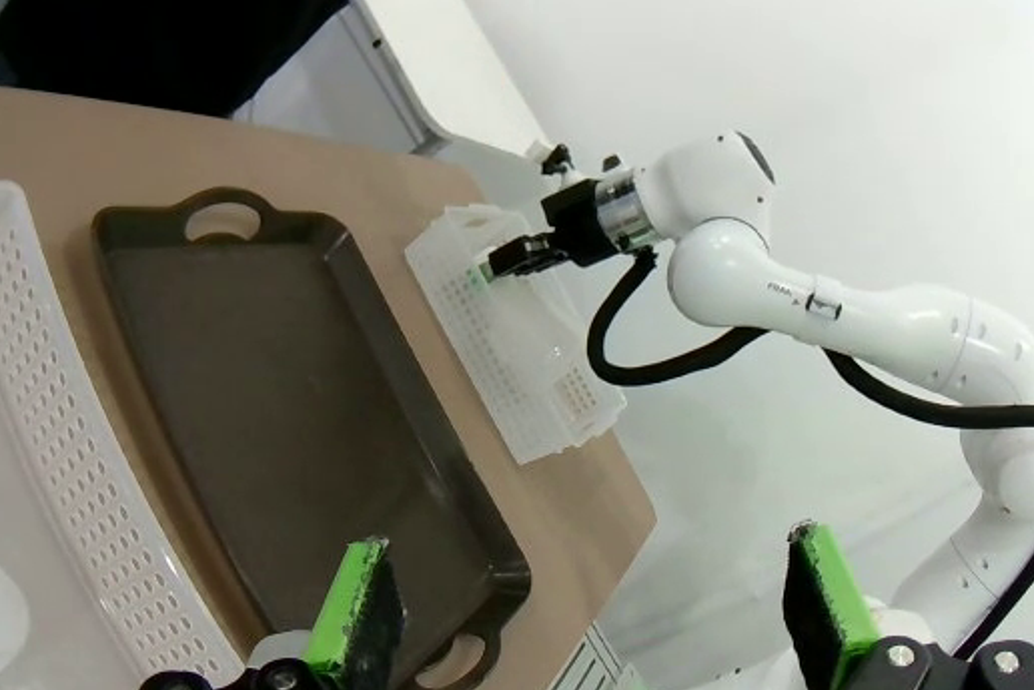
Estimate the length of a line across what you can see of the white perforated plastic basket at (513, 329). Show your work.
Physical size ≈ 27.5 cm
Edges: (448, 209), (578, 444)
Apparent size = √((578 − 448)² + (444 − 209)²) = 269 px
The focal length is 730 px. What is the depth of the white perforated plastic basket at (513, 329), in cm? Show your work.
Distance = focal length × physical size / apparent size = 730 × 27.5 / 269 = 74.6 cm
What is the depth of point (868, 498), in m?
1.580
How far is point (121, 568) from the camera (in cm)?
29.5
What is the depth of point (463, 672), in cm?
50.8
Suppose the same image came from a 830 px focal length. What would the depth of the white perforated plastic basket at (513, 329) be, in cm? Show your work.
Distance = focal length × physical size / apparent size = 830 × 27.5 / 269 = 84.9 cm
